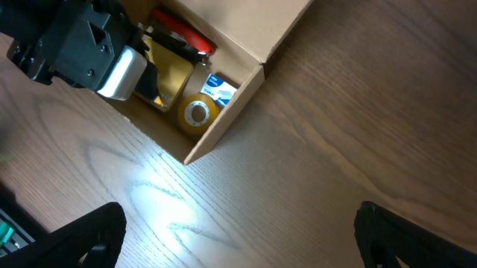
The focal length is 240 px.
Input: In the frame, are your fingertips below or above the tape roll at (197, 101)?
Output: The fingertips appear below the tape roll at (197, 101) in the frame.
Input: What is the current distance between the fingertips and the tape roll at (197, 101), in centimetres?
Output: About 25.7 centimetres from the tape roll at (197, 101).
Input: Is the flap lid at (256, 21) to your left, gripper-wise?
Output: no
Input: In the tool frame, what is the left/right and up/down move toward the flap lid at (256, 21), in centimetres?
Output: You'd move 1.8 centimetres right and 7.2 centimetres up.
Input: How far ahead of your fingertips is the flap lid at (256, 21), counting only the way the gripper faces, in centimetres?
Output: 18.7 centimetres in the pointing direction.
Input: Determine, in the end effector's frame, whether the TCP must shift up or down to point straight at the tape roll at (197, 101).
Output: It's down.
